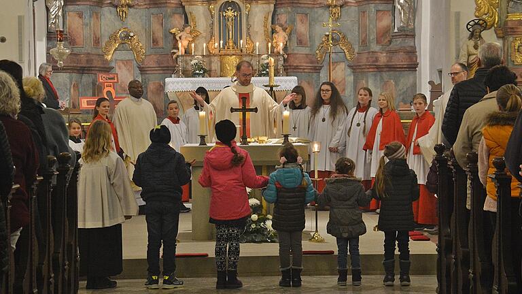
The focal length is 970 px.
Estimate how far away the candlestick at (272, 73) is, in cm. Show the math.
Edges: (271, 56), (271, 86)
Actual size ≈ 33.8 cm
Apparent size = 86 − 56 = 30 px
Depth = focal length × actual size / apparent size = 970 × 33.8 / 30 = 1092.9 cm
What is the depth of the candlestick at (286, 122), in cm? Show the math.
Edges: (286, 110), (286, 134)
Actual size ≈ 26.1 cm
Apparent size = 134 − 110 = 24 px
Depth = focal length × actual size / apparent size = 970 × 26.1 / 24 = 1054.9 cm
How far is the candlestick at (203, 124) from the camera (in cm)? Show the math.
Edges: (202, 110), (203, 136)
Actual size ≈ 27.3 cm
Apparent size = √((203 − 202)² + (136 − 110)²) = 26 px
Depth = focal length × actual size / apparent size = 970 × 27.3 / 26 = 1018.5 cm
